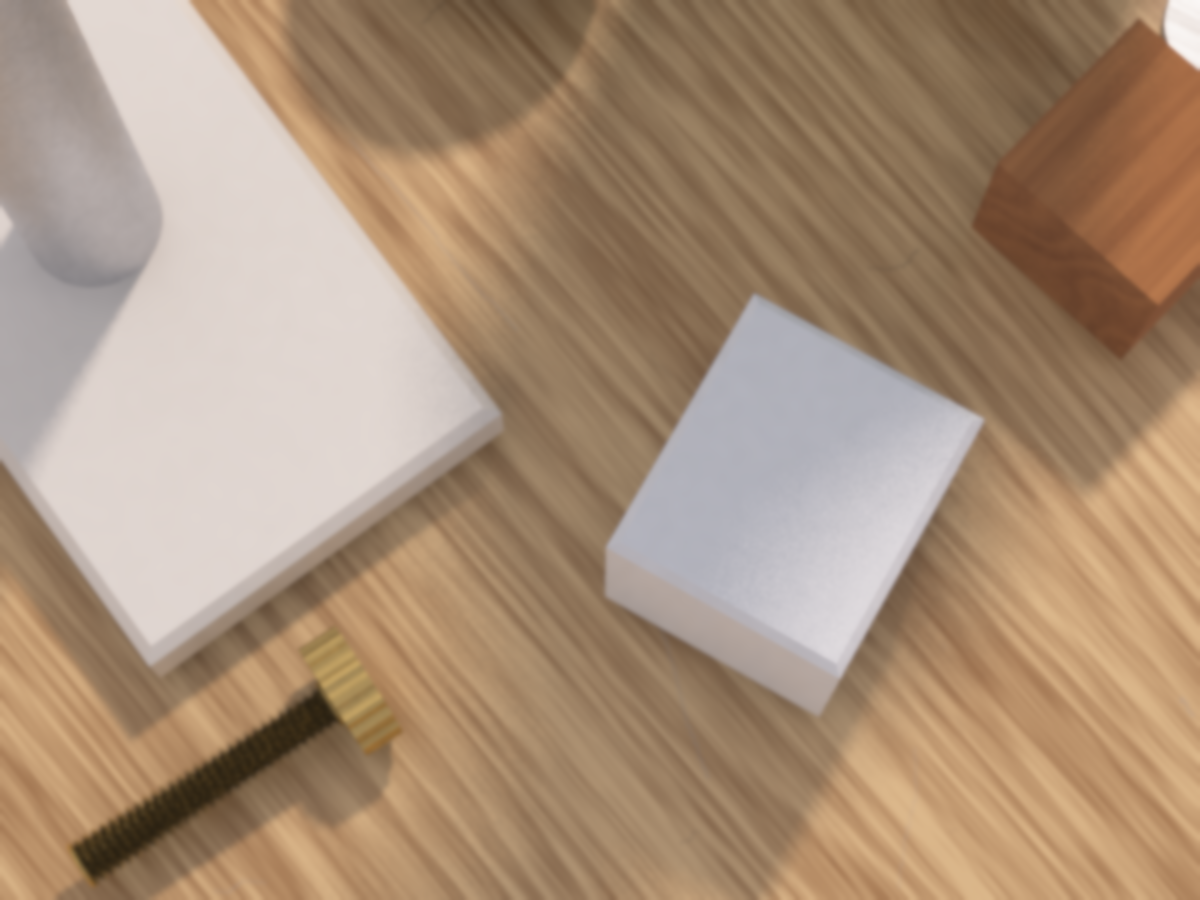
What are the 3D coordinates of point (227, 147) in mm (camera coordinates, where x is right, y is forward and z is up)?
(-58, 452, 47)

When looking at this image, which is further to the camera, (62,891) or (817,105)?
(817,105)

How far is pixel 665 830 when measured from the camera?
0.443m

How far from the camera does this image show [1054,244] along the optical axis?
0.442 meters

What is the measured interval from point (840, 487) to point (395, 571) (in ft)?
0.255

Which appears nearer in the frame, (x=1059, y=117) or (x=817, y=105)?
(x=1059, y=117)

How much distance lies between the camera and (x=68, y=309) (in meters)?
0.446

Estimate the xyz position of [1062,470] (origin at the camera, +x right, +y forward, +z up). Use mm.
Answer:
(72, 456, -3)

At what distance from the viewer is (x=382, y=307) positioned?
446 millimetres

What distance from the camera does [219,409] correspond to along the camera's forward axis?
442 millimetres

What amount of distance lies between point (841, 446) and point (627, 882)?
0.077 meters

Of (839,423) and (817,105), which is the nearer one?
(839,423)

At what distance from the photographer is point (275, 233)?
44.9 cm

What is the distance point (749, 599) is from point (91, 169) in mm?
109

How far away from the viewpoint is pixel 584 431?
45.7 cm

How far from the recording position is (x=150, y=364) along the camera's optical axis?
44.4cm

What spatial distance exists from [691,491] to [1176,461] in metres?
0.089
